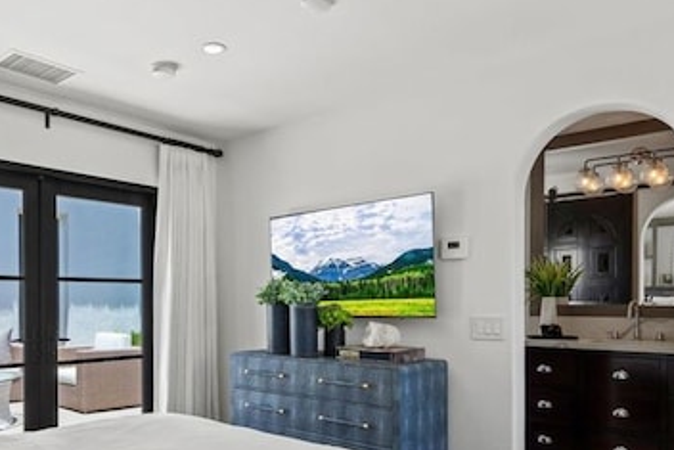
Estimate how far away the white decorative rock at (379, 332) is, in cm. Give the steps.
Edge pixels: (362, 337), (401, 337)
Physical size ≈ 22.3 cm
Size in the image = 401 - 362 = 39 px
Focal length ≈ 580 px
Distance from the camera = focal length × physical size / size in the image = 580 × 22.3 / 39 = 331.6 cm
